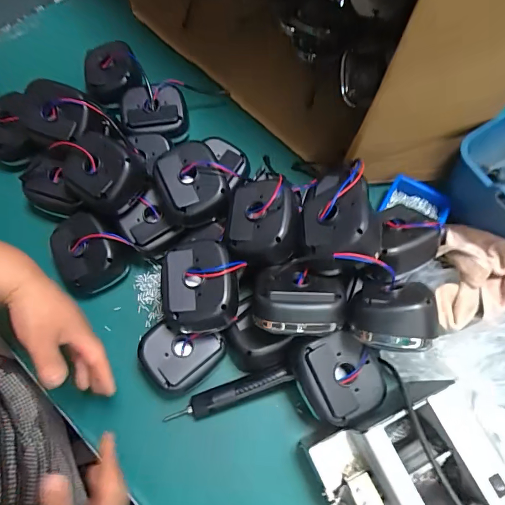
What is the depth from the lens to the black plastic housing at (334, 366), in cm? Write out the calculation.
Edge pixels: (319, 337), (356, 420)
Physical span parallel to the image plane: about 11.7 cm
Apparent span = sqrt((356 - 319)^2 + (420 - 337)^2) = 91 px
Focal length: about 370 px
Depth = focal length * physical span / apparent span = 370 * 11.7 / 91 = 47.6 cm
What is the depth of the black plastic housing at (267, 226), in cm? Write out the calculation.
Edge pixels: (264, 179), (264, 266)
Physical span parallel to the image plane: about 11.9 cm
Apparent span = 266 - 179 = 87 px
Depth = focal length * physical span / apparent span = 370 * 11.9 / 87 = 50.6 cm
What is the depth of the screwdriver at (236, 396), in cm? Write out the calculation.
Edge pixels: (164, 421), (291, 373)
Physical span parallel to the image plane: about 19.2 cm
Apparent span = sqrt((291 - 164)^2 + (421 - 373)^2) = 136 px
Depth = focal length * physical span / apparent span = 370 * 19.2 / 136 = 52.2 cm
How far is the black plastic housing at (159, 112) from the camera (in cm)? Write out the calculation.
Edge pixels: (121, 112), (188, 112)
Physical span parallel to the image plane: about 11.9 cm
Apparent span = 188 - 121 = 67 px
Depth = focal length * physical span / apparent span = 370 * 11.9 / 67 = 65.7 cm
